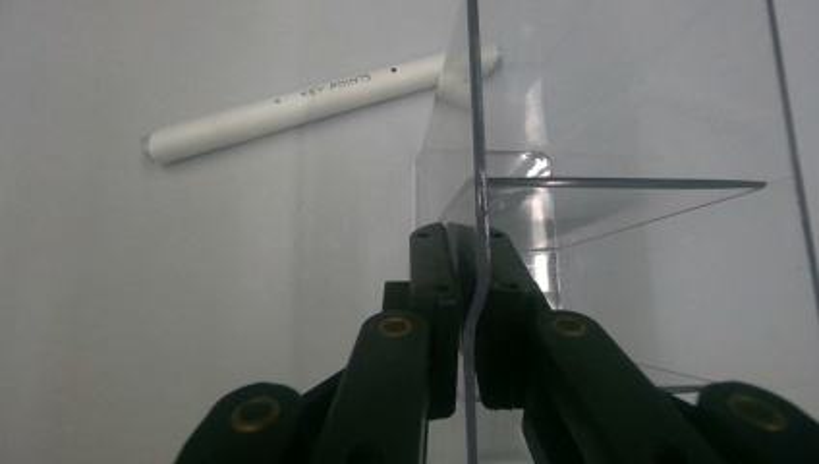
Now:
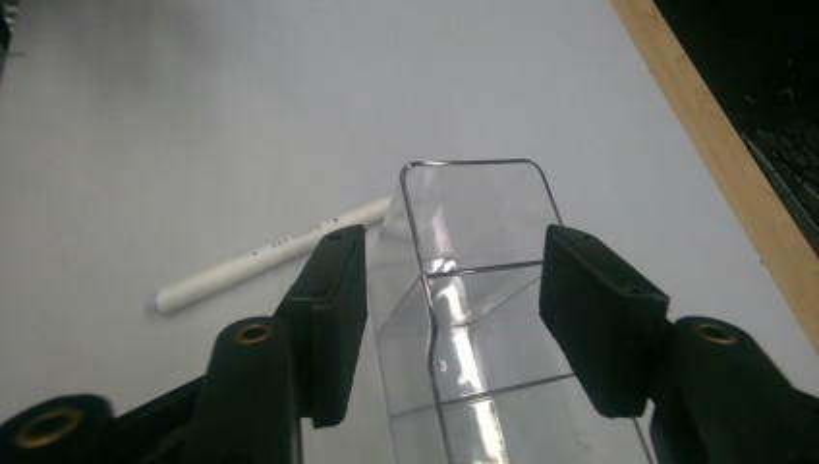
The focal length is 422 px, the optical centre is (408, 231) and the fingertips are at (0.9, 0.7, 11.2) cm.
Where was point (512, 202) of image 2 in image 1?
[657, 78]
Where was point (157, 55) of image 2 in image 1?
out of view
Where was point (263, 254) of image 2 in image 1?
[289, 103]
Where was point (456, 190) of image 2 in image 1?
[570, 52]
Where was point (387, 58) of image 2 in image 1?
out of view
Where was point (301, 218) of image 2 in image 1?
[344, 64]
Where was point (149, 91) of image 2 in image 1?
out of view
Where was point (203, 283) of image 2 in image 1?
[211, 134]
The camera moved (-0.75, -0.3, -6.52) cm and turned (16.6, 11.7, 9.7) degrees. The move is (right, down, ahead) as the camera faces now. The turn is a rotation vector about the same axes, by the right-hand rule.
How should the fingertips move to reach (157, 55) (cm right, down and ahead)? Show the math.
Same point in image 1: out of view, so can't triangulate
Estimated depth ≈ 27.3 cm
Right of the camera ≈ -16.5 cm
Down from the camera ≈ -11.6 cm
From the fingertips = (right, down, depth) - fingertips = (-16.5, -11.6, 27.3) - (0.9, 0.7, 11.2) = (-17.4, -12.3, 16.1) cm
Between the fingers? no
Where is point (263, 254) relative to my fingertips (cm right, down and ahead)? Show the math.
Same point in image 1: (289, 103)
Lens distortion: small
Corrected for the turn = (289, 103) rotated by (-16.6, -11.7, -9.7) degrees = (185, 254)
Shift in x = 185 - 263 = -78 px
Pixels from centre = 185 - 408 = -223 px
Depth = (focal length × move right - pixels from centre × move ahead) / shift = (422 × (-0.75) - (-223) × (-6.52)) / (-78) = (-316.5 - 1453.96) / (-78) = -1770.46 / (-78) = 22.7 cm
Right of the camera = (x - centre x) × depth / focal length = (263 - 408) × 22.7 / 422 = -7.8 cm
Down from the camera = (y - centre y) × depth / focal length = (254 - 231) × 22.7 / 422 = 1.2 cm
From the fingertips = (right, down, depth) - fingertips = (-7.8, 1.2, 22.7) - (0.9, 0.7, 11.2) = (-8.7, 0.5, 11.5) cm
Between the fingers? no
